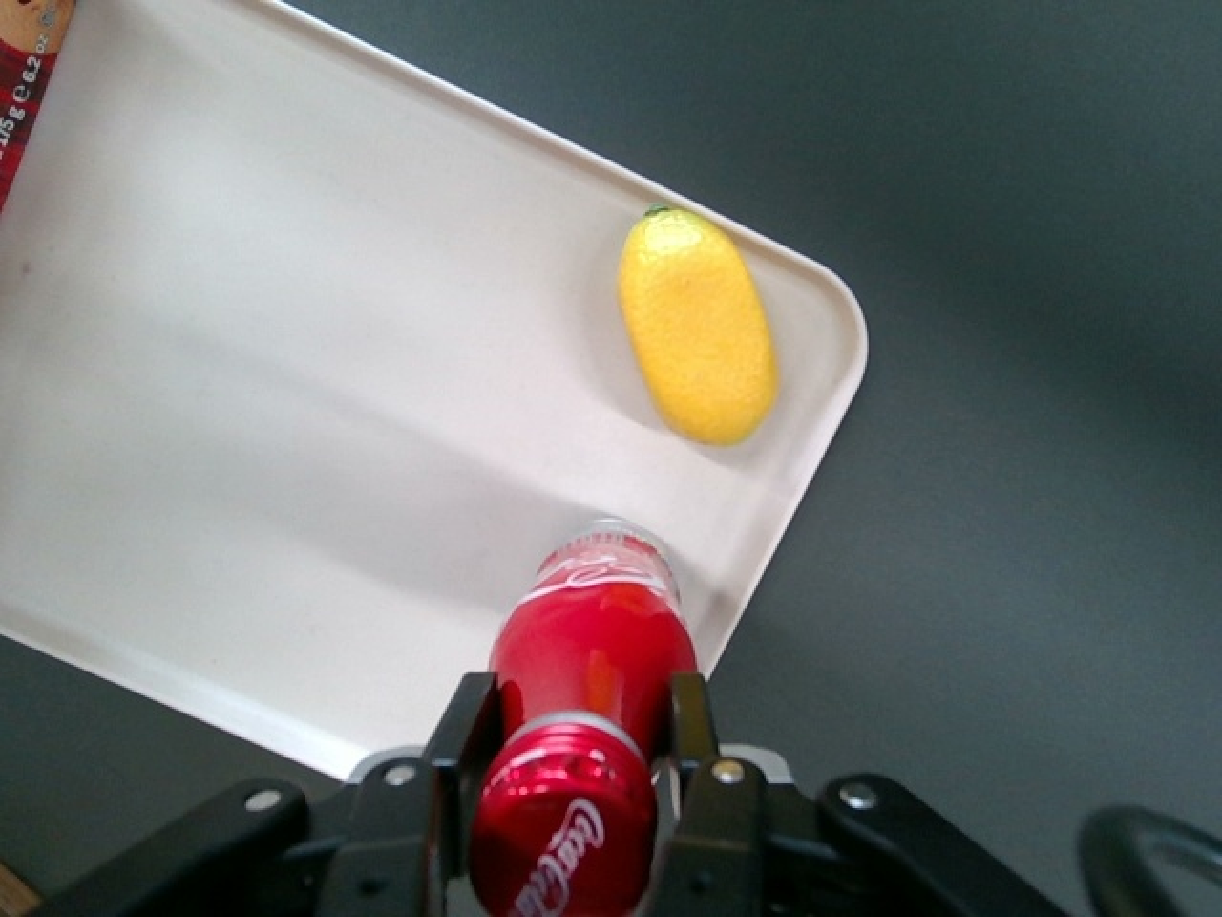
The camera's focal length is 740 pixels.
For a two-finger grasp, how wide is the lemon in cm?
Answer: 4.5
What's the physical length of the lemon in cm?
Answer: 8.6
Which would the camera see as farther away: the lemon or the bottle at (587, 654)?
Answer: lemon
